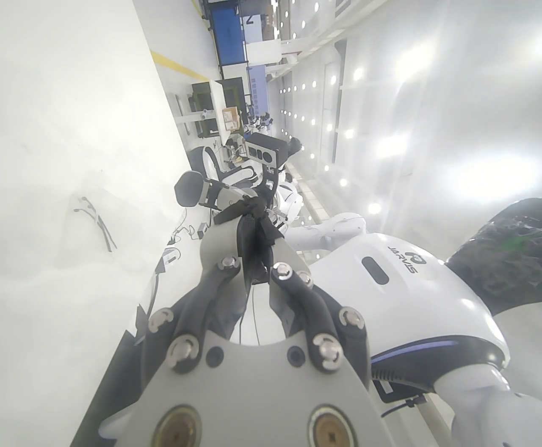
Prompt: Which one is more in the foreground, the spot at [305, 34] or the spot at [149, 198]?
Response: It looks like the spot at [149, 198] is nearer.

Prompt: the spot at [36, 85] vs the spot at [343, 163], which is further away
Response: The spot at [343, 163] is further.

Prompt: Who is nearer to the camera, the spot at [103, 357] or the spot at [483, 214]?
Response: The nearer one is the spot at [103, 357].

